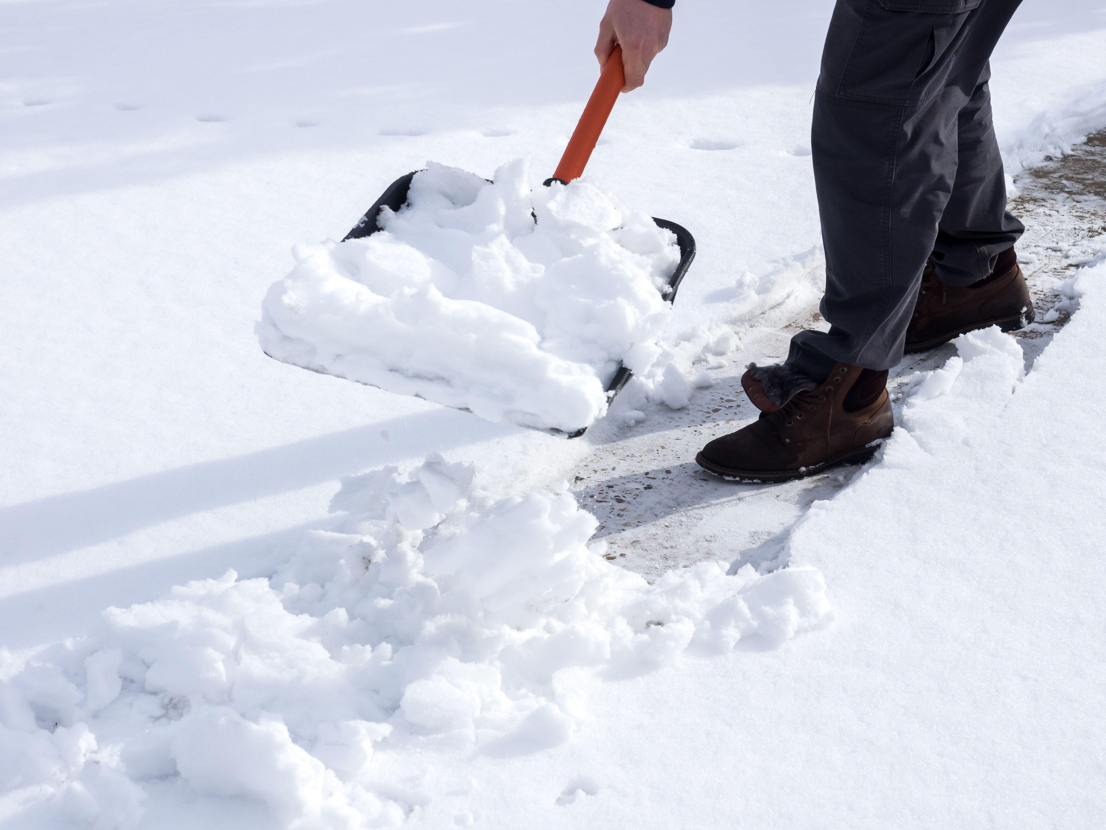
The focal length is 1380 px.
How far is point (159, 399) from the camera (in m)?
2.189
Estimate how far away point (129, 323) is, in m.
2.392
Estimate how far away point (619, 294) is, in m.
1.751
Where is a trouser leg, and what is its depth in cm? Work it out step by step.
Location: (974, 200)
Endpoints: (968, 284), (986, 70)
Size in the image = √((986 − 968)² + (284 − 70)²) = 215 px
True size ≈ 36.1 cm
Distance = focal length × true size ÷ size in the image = 1380 × 36.1 ÷ 215 = 231.7 cm
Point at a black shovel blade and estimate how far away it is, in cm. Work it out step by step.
Location: (674, 283)
Endpoints: (368, 210), (674, 300)
Size in the image = √((674 − 368)² + (300 − 210)²) = 319 px
True size ≈ 43.6 cm
Distance = focal length × true size ÷ size in the image = 1380 × 43.6 ÷ 319 = 188.6 cm
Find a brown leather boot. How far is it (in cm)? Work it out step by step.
Location: (808, 432)
Endpoints: (707, 469), (888, 396)
Size in the image = √((888 − 707)² + (469 − 396)²) = 195 px
True size ≈ 29.7 cm
Distance = focal length × true size ÷ size in the image = 1380 × 29.7 ÷ 195 = 210.2 cm
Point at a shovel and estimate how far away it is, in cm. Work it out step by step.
Location: (564, 176)
Endpoints: (392, 183), (694, 239)
Size in the image = √((694 − 392)² + (239 − 183)²) = 307 px
True size ≈ 42.5 cm
Distance = focal length × true size ÷ size in the image = 1380 × 42.5 ÷ 307 = 191.0 cm
